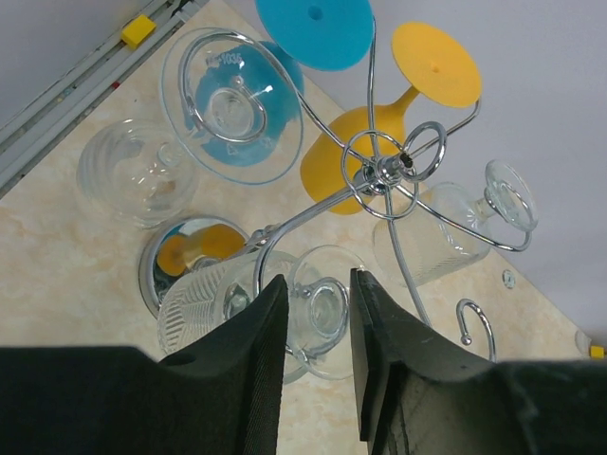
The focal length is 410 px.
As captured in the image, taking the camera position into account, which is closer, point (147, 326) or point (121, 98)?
point (147, 326)

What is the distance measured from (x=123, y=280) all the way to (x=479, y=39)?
1.767 ft

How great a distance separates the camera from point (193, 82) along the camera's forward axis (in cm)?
17.3

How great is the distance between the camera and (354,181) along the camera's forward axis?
0.813ft

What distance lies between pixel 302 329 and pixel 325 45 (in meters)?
0.16

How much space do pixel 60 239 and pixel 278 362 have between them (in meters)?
0.40

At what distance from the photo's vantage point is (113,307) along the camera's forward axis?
0.44 m

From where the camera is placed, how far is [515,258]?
0.84 m

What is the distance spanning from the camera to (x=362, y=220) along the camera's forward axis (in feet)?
2.18

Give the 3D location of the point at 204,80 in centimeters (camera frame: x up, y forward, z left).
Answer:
(6.2, 17.5, 4.2)

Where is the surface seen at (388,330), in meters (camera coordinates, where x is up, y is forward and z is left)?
(-0.023, 0.091, -0.019)

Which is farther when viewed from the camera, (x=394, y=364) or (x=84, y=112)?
(x=84, y=112)

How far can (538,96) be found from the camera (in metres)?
0.56

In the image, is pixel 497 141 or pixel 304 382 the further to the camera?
pixel 497 141

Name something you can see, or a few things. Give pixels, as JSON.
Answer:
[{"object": "silver wire wine glass rack", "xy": [379, 172]}, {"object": "blue glass", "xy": [313, 28]}, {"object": "clear ribbed wine glass", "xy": [199, 303]}, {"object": "yellow glass", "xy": [341, 161]}]

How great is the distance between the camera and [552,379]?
3.2 centimetres

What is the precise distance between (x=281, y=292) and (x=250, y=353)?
1.92 inches

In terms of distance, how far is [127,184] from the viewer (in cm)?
47.9
